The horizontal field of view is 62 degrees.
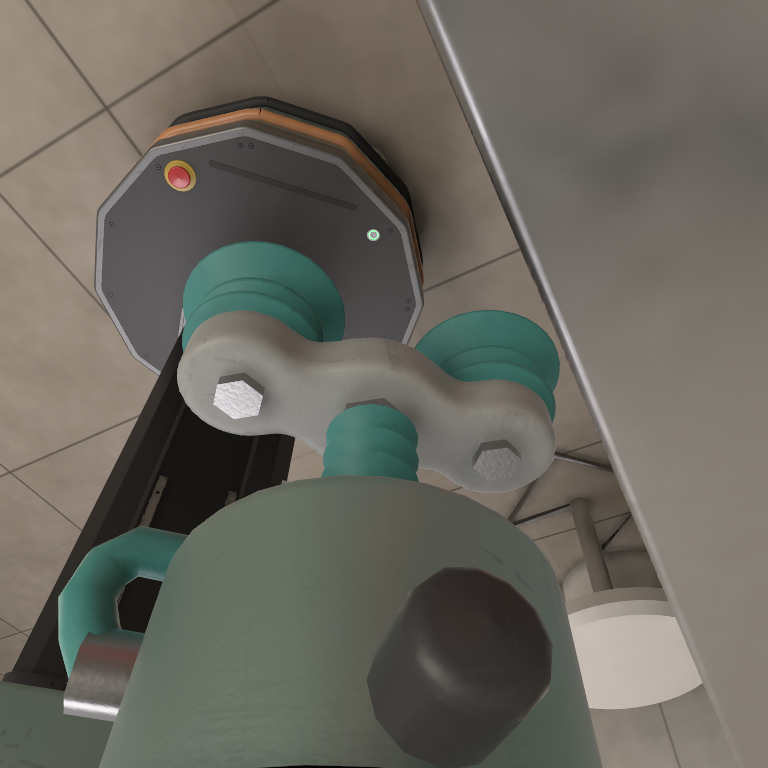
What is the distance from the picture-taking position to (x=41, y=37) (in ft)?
3.535

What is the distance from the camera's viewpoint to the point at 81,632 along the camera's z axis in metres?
0.069

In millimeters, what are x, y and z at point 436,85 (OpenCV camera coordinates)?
(92, -524, 1111)

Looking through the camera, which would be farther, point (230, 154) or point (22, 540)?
point (22, 540)

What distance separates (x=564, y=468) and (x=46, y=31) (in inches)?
57.72

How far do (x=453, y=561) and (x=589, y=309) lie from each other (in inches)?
14.50

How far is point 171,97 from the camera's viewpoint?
1.132m

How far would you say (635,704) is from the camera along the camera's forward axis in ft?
4.914

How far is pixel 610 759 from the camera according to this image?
1.589m

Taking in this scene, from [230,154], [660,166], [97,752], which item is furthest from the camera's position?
[230,154]

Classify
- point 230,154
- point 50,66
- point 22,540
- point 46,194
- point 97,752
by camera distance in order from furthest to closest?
point 22,540, point 46,194, point 50,66, point 230,154, point 97,752

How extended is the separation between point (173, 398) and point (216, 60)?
60.3 centimetres

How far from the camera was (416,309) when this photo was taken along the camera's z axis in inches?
43.17

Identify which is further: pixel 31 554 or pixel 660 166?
pixel 31 554

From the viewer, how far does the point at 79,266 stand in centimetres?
134.4

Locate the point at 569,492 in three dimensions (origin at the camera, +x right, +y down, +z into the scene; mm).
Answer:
(509, 298, 1738)

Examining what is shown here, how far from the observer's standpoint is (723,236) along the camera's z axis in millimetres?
371

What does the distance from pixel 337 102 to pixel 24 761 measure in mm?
1055

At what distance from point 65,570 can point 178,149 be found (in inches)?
23.76

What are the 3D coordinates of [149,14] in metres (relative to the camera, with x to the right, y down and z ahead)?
(-0.390, -0.615, 1.053)

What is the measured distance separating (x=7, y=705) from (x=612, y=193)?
1.592 ft

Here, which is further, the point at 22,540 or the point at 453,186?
the point at 22,540

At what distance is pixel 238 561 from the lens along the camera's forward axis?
63 mm
